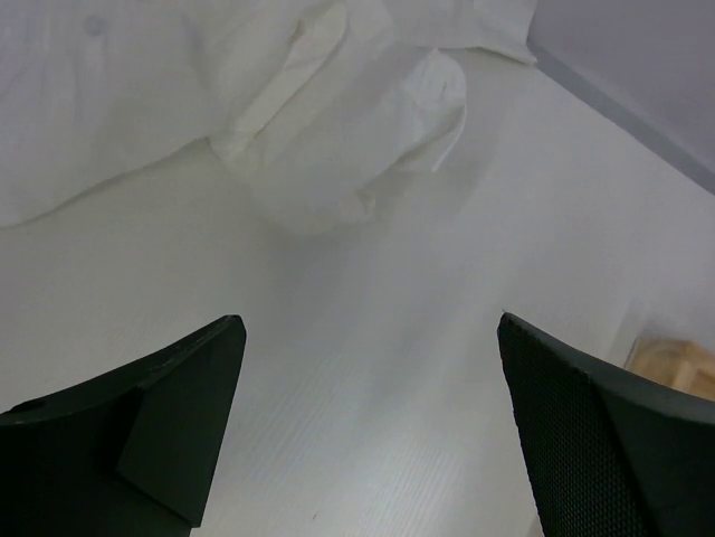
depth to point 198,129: 0.304 m
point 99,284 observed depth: 0.314 m
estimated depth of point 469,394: 0.351 m
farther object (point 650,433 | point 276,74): point 276,74
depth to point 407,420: 0.339 m
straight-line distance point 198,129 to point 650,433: 0.311 m
